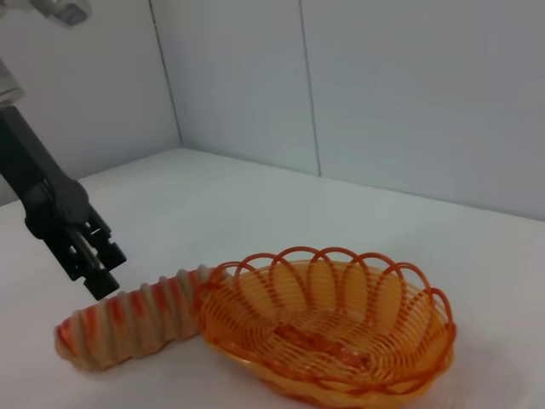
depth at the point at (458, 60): 509 millimetres
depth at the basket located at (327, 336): 374 millimetres
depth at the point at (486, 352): 355 millimetres
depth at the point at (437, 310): 329 millimetres
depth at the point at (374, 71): 594 millimetres
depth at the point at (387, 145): 622 millimetres
